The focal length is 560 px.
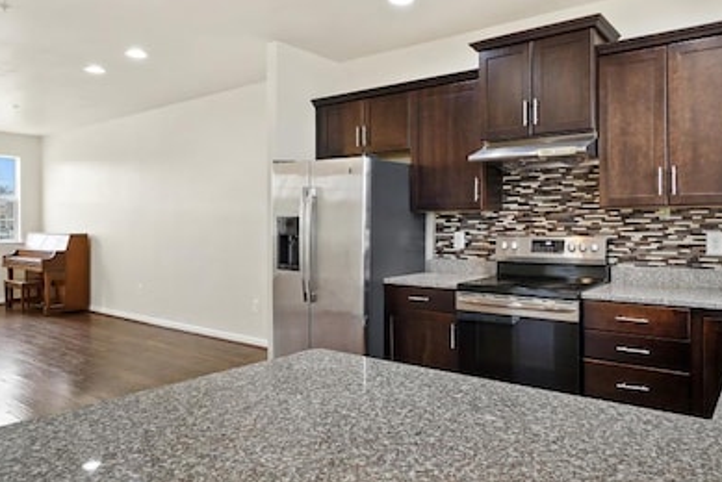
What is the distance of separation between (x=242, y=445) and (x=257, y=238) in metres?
4.71

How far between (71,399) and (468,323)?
2866mm

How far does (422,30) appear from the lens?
3.86m

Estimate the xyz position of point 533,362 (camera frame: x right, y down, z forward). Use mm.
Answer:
(913, 636, 2857)

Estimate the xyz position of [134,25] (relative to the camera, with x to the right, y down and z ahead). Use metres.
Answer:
(-1.55, -1.50, 3.97)

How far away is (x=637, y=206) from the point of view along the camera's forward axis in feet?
9.24

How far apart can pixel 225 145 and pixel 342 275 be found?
284cm

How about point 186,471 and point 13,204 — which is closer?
point 186,471

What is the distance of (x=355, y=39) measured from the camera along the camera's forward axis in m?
4.06

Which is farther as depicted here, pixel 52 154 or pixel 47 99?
pixel 52 154

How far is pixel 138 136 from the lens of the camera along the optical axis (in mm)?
7033

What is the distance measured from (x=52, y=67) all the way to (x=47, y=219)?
4.41 meters

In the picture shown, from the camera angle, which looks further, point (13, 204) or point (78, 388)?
point (13, 204)

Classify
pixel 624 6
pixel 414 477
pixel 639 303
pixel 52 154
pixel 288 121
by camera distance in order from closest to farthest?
pixel 414 477 → pixel 639 303 → pixel 624 6 → pixel 288 121 → pixel 52 154

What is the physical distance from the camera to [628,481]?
28.1 inches

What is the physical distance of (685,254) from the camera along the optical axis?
2.93m

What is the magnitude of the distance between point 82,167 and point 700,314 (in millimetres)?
7855

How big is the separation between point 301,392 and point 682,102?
2508 millimetres

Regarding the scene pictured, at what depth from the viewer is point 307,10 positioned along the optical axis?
11.7 ft

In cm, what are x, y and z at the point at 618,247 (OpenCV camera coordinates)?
(153, 4, 315)

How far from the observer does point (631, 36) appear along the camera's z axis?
10.4 ft

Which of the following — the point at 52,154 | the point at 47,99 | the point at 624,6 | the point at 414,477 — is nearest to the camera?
the point at 414,477

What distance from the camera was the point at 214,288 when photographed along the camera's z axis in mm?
6017
